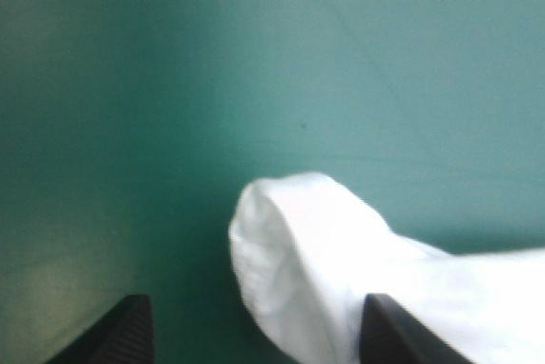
In the wrist-mounted camera's frame, is an up or a down shift needed to point at the T-shirt at (307,257)?

up

Check whether the T-shirt at (307,257) lies right of the TCP. (yes/no)

yes

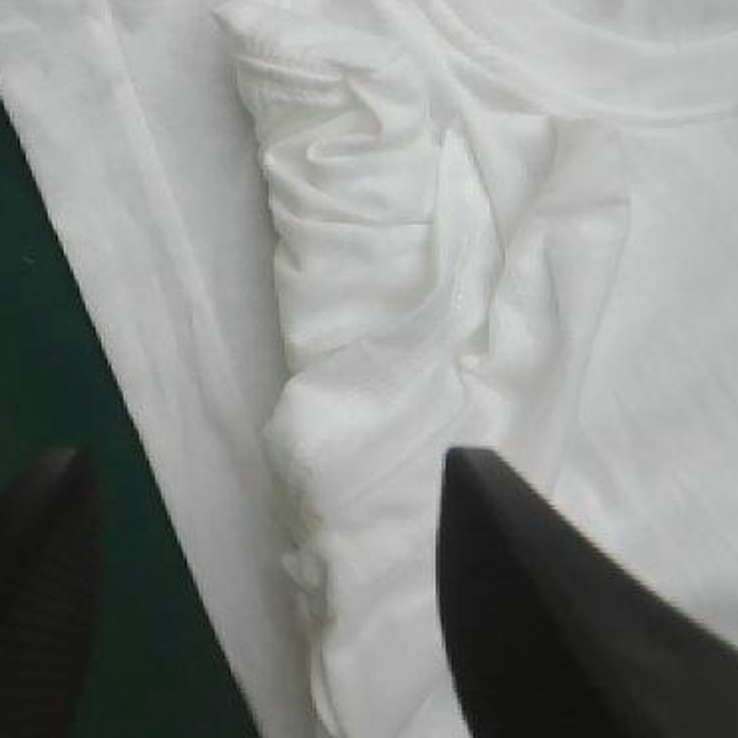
In the wrist-mounted camera's frame, is an up or a down shift needed to point at the collar at (593,70)?

up

Check whether the collar at (593,70) lies right of the TCP. (yes/no)

yes

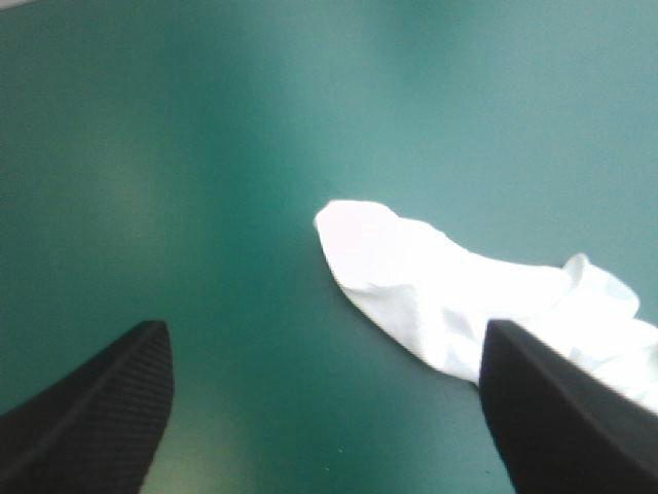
Check whether the T-shirt at (411,278) lies right of the TCP. (yes/no)

yes

